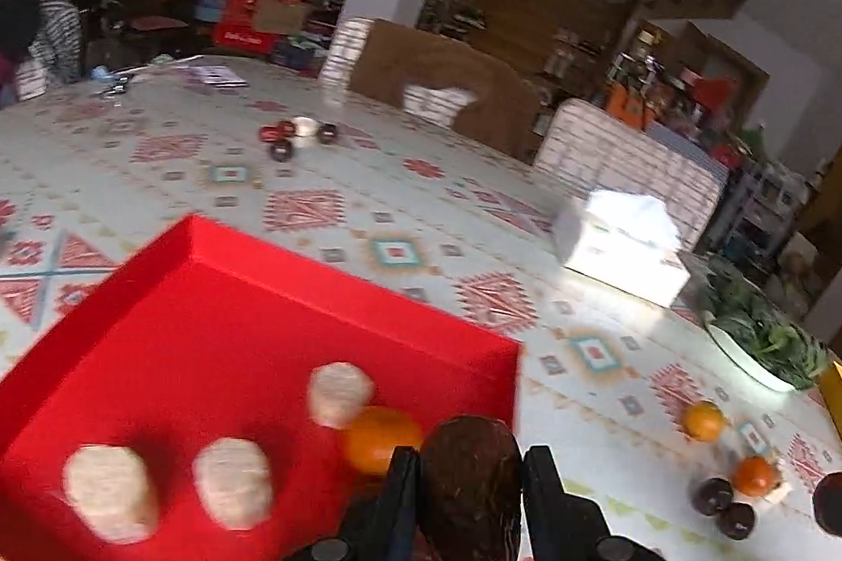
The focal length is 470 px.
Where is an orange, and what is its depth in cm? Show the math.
Position in the image: (370, 437)
Endpoints: (348, 462), (408, 415)
Apparent span = √((408 − 348)² + (462 − 415)²) = 76 px
Real span ≈ 3.5 cm
Distance = focal length × real span ÷ apparent span = 470 × 3.5 ÷ 76 = 21.6 cm
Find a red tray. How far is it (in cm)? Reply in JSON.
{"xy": [200, 341], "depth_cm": 23.4}
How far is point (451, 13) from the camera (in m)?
3.14
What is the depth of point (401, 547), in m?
0.09
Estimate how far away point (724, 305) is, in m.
0.51
